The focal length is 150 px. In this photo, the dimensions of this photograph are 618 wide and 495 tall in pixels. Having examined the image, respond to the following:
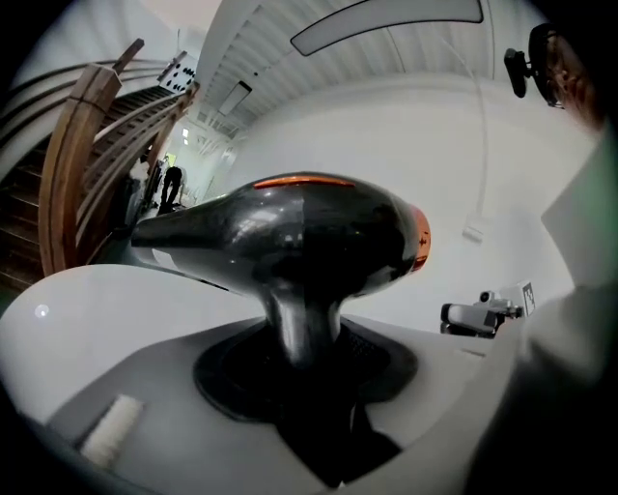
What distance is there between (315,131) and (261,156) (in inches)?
32.71

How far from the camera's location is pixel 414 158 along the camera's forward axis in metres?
0.566

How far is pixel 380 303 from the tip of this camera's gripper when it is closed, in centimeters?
57.5

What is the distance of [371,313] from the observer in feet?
1.867

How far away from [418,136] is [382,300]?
86.2 cm

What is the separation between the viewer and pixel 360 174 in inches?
29.06

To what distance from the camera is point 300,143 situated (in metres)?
1.154

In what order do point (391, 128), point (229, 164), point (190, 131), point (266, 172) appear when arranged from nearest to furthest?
point (391, 128)
point (266, 172)
point (229, 164)
point (190, 131)

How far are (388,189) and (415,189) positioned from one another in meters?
0.128

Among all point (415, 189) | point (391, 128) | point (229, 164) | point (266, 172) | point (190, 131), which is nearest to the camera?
point (415, 189)

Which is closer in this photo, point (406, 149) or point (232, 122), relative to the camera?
point (406, 149)

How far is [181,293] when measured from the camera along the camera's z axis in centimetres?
143.9

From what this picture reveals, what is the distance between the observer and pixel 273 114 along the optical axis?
1.824 metres

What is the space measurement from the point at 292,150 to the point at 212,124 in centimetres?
348.2

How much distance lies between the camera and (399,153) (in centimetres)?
61.8

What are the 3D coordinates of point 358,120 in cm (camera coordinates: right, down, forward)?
(36.6, -89.0, 82.0)

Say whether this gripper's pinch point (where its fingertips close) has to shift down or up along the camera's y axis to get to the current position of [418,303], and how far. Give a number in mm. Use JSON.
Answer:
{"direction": "down", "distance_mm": 175}

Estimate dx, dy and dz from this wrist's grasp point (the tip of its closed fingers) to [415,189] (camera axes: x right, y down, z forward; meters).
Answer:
(0.486, -0.308, 0.441)

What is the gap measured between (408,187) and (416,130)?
0.393 m

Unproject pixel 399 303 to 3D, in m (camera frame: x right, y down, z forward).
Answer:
(0.374, 0.238, 0.512)

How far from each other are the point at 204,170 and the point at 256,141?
3684 mm

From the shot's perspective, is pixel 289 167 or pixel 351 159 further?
pixel 289 167

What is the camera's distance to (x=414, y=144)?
57.1cm

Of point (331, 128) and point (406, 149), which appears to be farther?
point (331, 128)

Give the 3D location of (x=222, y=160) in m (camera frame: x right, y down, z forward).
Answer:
(-2.096, -2.100, 3.001)

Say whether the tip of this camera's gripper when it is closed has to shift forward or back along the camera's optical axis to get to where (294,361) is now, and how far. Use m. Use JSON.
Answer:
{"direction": "back", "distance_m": 0.031}

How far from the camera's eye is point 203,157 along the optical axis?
13.455 ft
